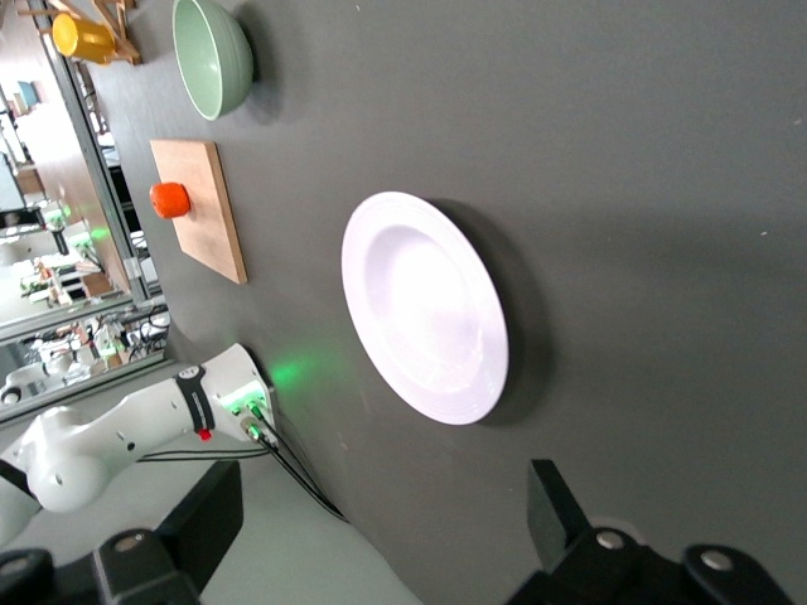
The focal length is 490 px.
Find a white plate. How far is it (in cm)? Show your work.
Pixel: (424, 308)
Edges: (369, 198), (480, 418)
Size in pixels = sqrt((480 - 369)^2 + (418 - 198)^2) = 246 px
Physical size ≈ 21.1 cm
Distance = focal length * physical size / size in pixels = 490 * 21.1 / 246 = 42.0 cm
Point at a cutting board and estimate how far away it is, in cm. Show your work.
Pixel: (185, 163)
Edges: (182, 140), (214, 270)
Size in pixels = sqrt((214 - 182)^2 + (270 - 140)^2) = 134 px
Physical size ≈ 23.6 cm
Distance = focal length * physical size / size in pixels = 490 * 23.6 / 134 = 86.3 cm
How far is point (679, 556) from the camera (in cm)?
33.8
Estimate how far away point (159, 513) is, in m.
0.93
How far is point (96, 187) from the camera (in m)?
1.85
